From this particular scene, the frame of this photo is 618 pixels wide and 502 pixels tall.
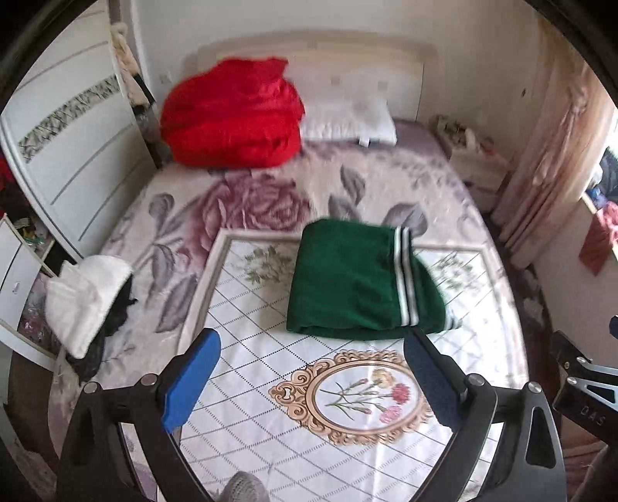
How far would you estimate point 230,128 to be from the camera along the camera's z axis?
2.411 feet

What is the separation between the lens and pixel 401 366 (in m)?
0.442

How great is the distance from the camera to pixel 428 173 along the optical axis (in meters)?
0.856

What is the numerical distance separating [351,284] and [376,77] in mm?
1225

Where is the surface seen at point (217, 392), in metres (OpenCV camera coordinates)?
(-0.192, 0.277, 0.418)

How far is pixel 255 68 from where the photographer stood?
2.406ft

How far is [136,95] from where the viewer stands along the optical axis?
101.2cm

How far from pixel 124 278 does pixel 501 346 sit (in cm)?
103.6

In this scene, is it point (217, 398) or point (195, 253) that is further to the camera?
point (195, 253)

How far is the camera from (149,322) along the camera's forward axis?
0.514 meters

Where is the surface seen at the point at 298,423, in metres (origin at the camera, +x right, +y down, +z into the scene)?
(-0.021, 0.315, 0.382)

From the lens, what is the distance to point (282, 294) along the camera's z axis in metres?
0.561

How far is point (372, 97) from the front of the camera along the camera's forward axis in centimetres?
106.8

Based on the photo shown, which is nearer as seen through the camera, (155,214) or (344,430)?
(344,430)

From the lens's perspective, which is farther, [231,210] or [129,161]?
[129,161]

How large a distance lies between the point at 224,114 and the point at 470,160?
1.297 meters

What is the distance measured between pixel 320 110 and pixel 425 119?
690 mm

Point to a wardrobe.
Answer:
[65, 135]

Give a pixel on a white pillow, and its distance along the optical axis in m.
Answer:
(348, 120), 1.003 m

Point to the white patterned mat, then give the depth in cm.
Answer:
(247, 371), 44.7 cm
